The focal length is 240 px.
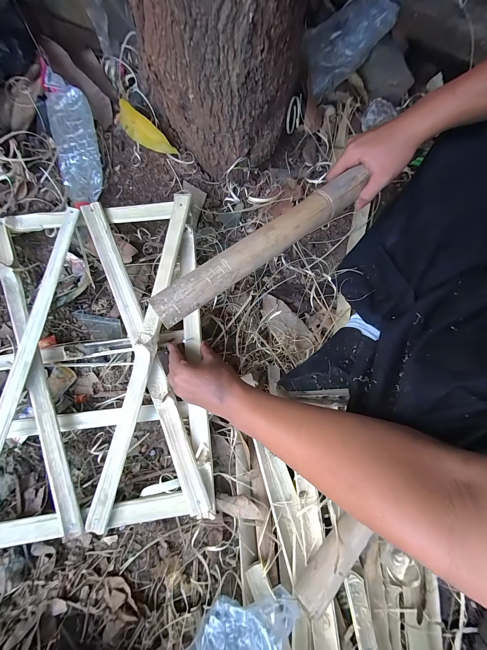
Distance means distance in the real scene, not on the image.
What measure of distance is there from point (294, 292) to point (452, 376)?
0.843 ft

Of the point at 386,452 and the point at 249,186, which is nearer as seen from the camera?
the point at 386,452

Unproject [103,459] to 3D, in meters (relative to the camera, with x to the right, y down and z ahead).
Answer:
(-0.209, 0.200, 0.363)

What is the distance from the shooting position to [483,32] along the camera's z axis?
42.9 centimetres

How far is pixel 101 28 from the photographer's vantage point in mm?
451

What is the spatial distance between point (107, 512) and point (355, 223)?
615 millimetres

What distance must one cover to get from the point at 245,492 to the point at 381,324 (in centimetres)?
31.8

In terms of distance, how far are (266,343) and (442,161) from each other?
14.40 inches

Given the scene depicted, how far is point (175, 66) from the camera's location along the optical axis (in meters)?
0.312

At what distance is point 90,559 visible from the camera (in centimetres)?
34.5

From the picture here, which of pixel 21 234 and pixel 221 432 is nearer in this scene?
pixel 221 432

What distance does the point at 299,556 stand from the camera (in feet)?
1.091

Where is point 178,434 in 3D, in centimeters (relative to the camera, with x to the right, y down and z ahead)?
(-9.5, 16.1, 35.5)

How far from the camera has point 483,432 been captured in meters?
0.214

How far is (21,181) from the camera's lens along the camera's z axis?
450mm

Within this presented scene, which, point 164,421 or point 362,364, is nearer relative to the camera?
point 362,364

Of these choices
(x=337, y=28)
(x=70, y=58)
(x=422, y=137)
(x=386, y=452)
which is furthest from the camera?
(x=337, y=28)

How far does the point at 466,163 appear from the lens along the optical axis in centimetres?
32.4

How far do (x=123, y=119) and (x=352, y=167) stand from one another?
0.429 m

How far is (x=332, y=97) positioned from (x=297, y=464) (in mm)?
721

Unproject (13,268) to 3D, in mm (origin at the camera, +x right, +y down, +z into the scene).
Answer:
(-379, -94, 400)

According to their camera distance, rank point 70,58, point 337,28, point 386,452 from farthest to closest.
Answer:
point 337,28
point 70,58
point 386,452

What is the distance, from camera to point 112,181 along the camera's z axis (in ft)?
1.528
